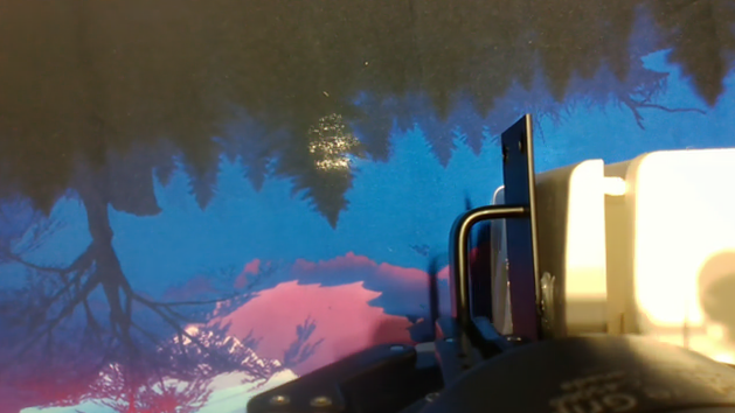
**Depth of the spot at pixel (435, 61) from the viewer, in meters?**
0.371 m.

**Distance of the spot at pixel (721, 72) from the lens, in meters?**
0.373 m.

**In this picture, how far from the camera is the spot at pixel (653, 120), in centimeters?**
37.2 cm.

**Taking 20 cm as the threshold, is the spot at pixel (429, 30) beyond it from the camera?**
Yep.

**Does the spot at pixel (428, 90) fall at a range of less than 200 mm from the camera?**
Nope.

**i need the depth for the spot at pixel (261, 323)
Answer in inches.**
14.4 in.

